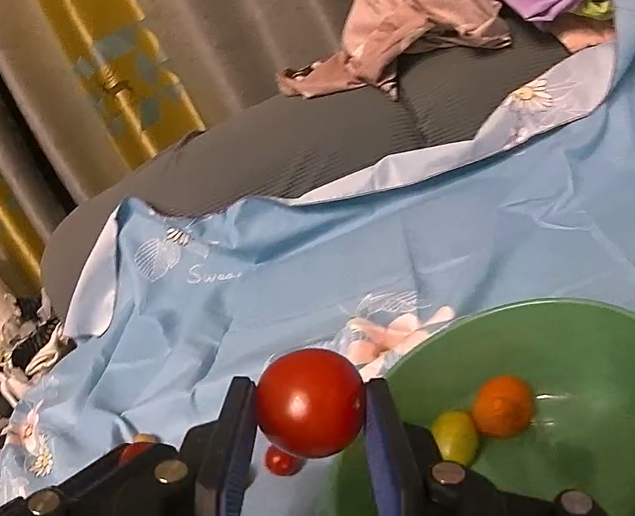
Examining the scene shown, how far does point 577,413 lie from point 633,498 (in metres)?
0.074

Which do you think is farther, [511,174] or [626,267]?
[511,174]

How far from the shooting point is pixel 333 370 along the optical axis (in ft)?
0.360

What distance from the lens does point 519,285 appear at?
36.8 centimetres

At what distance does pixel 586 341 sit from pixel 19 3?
1.392m

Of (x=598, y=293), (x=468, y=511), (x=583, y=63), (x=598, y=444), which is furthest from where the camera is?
(x=583, y=63)

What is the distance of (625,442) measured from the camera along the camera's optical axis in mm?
197

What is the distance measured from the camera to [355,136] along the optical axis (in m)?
0.620

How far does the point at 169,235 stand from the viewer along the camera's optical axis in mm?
672

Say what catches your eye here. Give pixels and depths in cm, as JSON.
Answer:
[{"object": "yellow-green fruit", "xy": [456, 435], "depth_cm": 24.7}, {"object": "orange fruit", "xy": [503, 407], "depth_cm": 24.3}, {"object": "green bowl", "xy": [627, 386], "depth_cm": 20.6}]

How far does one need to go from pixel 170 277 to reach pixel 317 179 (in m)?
0.280

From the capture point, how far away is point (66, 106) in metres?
0.980

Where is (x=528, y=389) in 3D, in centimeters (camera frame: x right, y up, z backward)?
(13.9, -8.4, -24.8)

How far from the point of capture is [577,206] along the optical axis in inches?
16.60

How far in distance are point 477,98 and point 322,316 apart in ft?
1.249

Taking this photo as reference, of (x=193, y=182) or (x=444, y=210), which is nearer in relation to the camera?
(x=444, y=210)

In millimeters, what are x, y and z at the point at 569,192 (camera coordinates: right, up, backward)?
(290, 79, -432)

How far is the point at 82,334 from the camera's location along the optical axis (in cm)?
73.4
